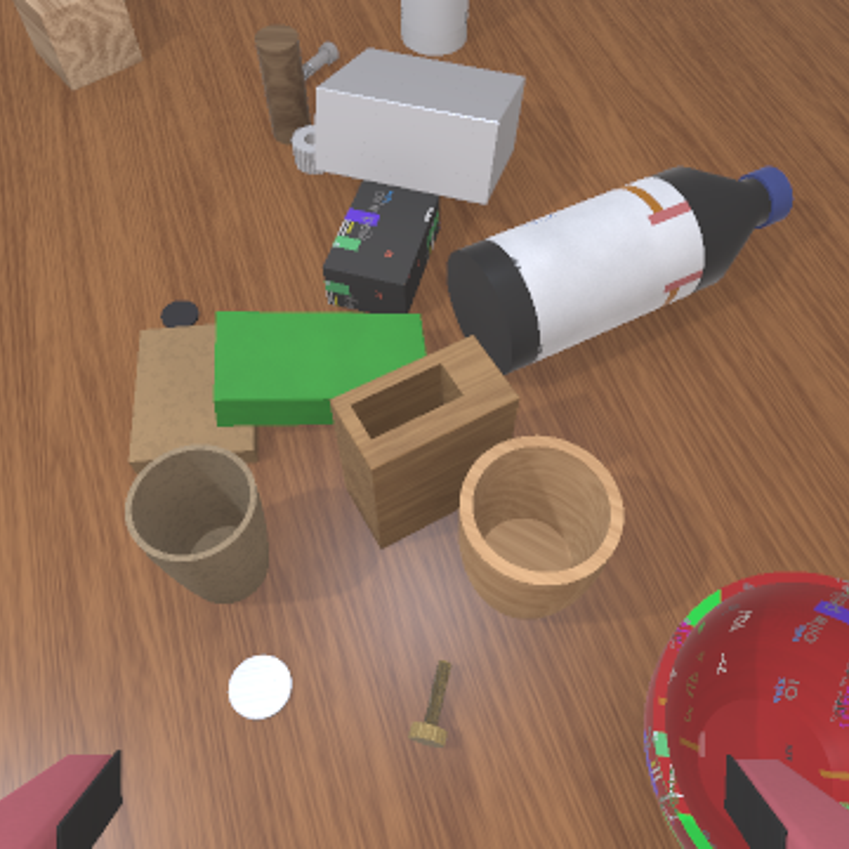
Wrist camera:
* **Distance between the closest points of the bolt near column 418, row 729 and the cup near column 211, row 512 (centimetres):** 8.2
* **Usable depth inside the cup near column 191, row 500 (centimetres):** 6.0
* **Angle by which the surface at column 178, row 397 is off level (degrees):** 0
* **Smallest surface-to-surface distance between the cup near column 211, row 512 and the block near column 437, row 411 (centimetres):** 3.8
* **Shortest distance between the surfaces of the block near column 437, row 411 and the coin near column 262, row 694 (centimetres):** 6.3
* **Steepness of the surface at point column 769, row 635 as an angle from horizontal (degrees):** 60
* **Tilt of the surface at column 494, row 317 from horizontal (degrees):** 88
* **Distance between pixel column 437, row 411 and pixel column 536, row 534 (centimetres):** 8.8
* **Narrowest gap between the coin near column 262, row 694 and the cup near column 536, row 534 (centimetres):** 8.2
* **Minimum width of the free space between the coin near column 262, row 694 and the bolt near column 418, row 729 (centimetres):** 5.1
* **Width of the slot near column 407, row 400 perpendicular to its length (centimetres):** 1.7
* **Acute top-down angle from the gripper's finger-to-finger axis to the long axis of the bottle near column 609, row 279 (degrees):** 28
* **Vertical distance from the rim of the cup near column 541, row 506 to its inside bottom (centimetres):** 5.7
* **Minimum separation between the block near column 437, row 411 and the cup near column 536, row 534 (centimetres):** 0.6
